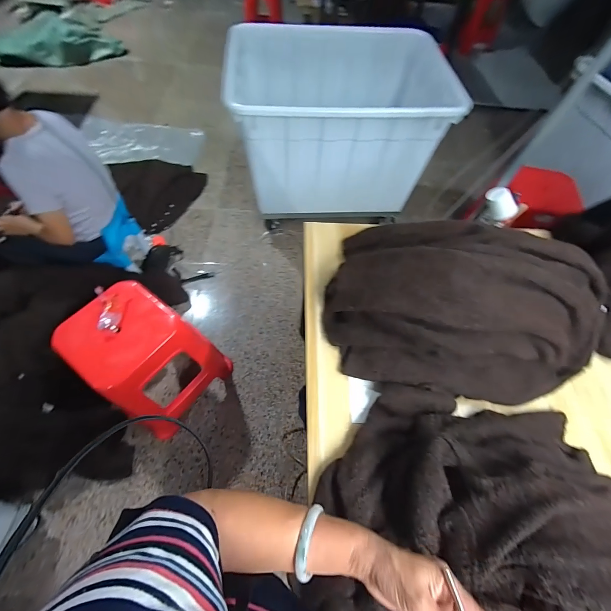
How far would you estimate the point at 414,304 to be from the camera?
0.57 meters

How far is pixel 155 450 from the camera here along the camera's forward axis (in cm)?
117.8

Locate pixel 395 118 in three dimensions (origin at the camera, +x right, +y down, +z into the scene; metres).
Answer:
(0.364, -0.755, 1.179)

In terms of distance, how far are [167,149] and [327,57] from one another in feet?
4.30

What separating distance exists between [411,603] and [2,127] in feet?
4.93

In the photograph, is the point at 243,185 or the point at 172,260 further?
the point at 243,185

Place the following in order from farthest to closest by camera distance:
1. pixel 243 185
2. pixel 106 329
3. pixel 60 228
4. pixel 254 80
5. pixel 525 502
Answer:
pixel 243 185
pixel 254 80
pixel 60 228
pixel 106 329
pixel 525 502

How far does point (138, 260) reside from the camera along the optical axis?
1.58 meters

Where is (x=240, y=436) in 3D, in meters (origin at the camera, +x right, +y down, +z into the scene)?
(-0.277, 0.555, 1.235)

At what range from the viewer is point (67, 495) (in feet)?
3.56

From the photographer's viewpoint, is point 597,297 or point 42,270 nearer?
point 597,297

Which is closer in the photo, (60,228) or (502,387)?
(502,387)

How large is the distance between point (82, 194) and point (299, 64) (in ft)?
4.35

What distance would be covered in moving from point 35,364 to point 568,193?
7.139ft

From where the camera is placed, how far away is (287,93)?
170.3 centimetres

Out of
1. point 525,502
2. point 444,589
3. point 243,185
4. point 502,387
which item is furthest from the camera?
point 243,185

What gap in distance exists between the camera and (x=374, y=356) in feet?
2.13

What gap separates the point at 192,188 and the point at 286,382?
1.36m

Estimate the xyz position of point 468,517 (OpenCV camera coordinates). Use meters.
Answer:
(0.238, 0.311, 0.427)

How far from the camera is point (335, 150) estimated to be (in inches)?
50.01

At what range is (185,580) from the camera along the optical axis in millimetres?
204

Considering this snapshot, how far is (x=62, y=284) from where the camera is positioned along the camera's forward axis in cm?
126.9

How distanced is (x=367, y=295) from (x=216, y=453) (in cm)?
98.7
